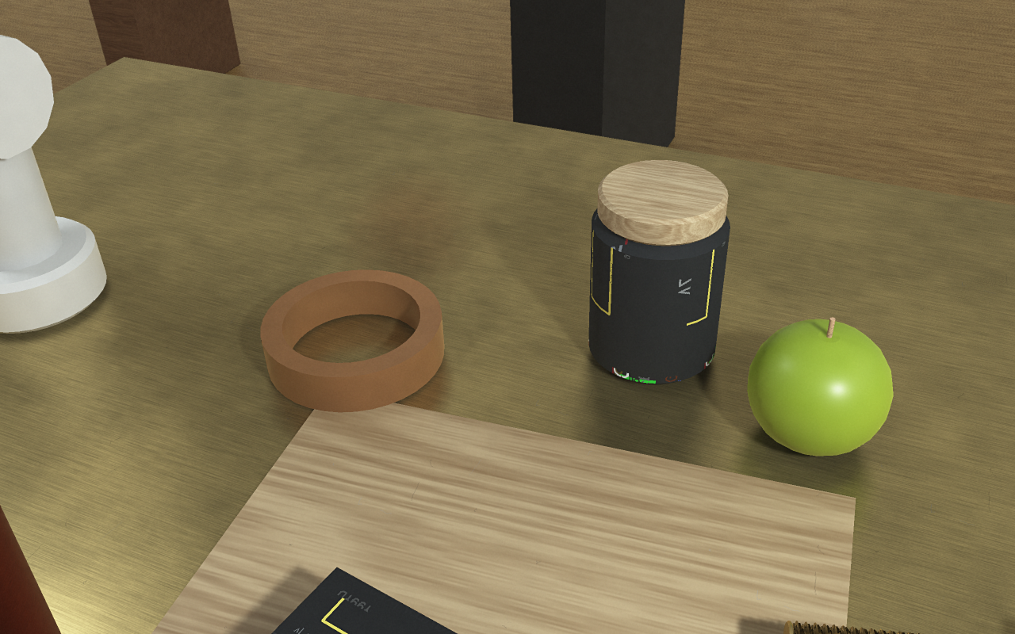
Judge whether the jar near (657, 270) lies more than 0.7 metres away from the camera.
A) Yes B) No
Answer:
B)
Distance from camera to the spot at (486, 49) minus distance to the spot at (385, 391): what is it?
A) 2.559 metres B) 5.155 metres C) 1.271 metres D) 0.631 metres
Answer:
A)
Kindly provide the distance between the jar near (657, 270) and the spot at (486, 49).
A) 2.721 metres B) 10.220 metres C) 5.273 metres
Answer:
A)
What distance is the spot at (269, 372) from the camera at?
A) 0.545 metres B) 0.351 metres
Answer:
A)
Estimate the camera's range to the spot at (337, 308).
A) 2.123 metres B) 1.119 metres C) 0.590 metres
Answer:
C)
Depth reading at the spot at (607, 181)?
A) 0.507 metres B) 0.314 metres
Answer:
A)
Who's farther from the camera here, the spot at (402, 610) or the spot at (813, 441)?
A) the spot at (813, 441) B) the spot at (402, 610)
Answer:
A)
